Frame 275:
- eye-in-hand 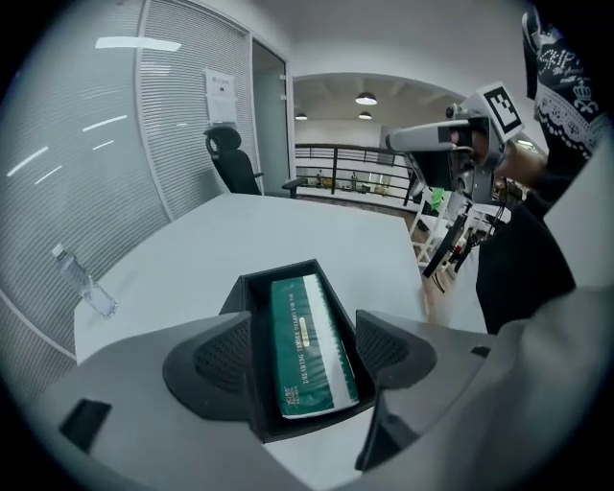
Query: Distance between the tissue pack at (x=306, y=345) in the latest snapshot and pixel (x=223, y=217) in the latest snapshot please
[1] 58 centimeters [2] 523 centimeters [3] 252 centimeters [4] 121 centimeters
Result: [1] 58 centimeters
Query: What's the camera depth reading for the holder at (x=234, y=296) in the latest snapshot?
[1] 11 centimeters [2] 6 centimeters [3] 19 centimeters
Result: [3] 19 centimeters
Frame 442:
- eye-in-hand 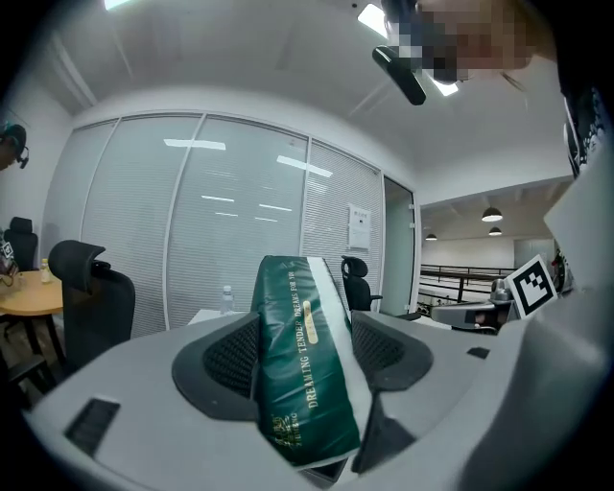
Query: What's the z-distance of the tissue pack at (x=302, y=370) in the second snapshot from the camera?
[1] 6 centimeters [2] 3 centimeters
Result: [1] 6 centimeters
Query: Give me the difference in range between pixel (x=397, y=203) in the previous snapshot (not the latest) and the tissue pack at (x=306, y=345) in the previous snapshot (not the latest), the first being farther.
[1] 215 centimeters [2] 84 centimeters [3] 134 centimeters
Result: [1] 215 centimeters
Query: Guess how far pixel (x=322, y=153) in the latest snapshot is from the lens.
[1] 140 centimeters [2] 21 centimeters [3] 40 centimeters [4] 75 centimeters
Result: [1] 140 centimeters
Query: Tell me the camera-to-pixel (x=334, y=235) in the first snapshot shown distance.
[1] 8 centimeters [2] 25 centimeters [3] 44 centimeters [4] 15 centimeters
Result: [3] 44 centimeters
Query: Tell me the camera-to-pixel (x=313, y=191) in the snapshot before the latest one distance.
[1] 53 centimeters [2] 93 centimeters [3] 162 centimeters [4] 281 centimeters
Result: [4] 281 centimeters
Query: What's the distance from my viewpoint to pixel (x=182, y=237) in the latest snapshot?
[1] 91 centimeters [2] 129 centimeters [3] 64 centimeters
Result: [1] 91 centimeters
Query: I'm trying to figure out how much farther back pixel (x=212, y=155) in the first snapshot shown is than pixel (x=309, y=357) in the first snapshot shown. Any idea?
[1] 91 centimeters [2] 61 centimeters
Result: [2] 61 centimeters
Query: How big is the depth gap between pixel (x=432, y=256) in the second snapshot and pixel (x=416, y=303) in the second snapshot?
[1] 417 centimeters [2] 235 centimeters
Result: [2] 235 centimeters
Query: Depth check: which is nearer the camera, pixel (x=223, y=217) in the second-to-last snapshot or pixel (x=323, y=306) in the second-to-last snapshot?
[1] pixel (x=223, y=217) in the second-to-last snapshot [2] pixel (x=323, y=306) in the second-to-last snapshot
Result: [2] pixel (x=323, y=306) in the second-to-last snapshot
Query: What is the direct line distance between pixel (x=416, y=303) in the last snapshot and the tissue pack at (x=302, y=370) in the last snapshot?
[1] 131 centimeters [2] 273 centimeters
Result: [2] 273 centimeters
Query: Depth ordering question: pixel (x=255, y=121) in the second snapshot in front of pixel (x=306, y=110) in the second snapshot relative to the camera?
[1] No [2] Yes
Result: [2] Yes
